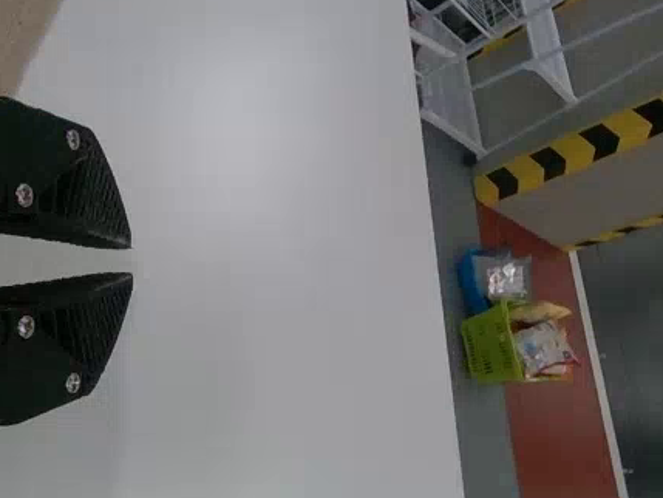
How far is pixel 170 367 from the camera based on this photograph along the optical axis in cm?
24.6

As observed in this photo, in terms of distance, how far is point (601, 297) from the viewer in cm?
307.9

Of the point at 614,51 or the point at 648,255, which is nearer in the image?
the point at 614,51

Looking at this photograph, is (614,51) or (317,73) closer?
(317,73)

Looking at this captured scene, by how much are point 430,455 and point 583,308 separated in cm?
275.0

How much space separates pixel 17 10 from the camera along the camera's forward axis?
0.820 feet

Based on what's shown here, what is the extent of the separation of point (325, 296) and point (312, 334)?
25 mm

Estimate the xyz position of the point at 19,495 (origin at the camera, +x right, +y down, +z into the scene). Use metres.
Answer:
(-0.099, 0.079, 0.191)

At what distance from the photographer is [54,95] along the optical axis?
250mm

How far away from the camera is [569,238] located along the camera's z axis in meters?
2.731

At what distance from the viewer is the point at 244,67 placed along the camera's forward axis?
0.343m

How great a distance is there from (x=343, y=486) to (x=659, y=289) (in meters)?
4.221

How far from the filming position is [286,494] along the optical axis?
26.6cm

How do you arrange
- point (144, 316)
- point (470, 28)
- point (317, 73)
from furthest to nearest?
point (470, 28) → point (317, 73) → point (144, 316)

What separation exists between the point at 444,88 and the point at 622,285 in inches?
72.67

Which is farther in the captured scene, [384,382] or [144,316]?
[384,382]

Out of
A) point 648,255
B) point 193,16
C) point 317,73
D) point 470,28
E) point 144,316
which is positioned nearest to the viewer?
point 144,316

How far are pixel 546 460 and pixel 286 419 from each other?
6.923 ft

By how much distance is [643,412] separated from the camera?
9.881 feet

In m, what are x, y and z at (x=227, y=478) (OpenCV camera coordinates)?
(-0.042, 0.094, 0.247)

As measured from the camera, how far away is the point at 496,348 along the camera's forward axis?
1849 mm

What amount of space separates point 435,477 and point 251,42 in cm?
27.1

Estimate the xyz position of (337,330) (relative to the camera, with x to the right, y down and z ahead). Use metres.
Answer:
(0.003, 0.043, 0.324)
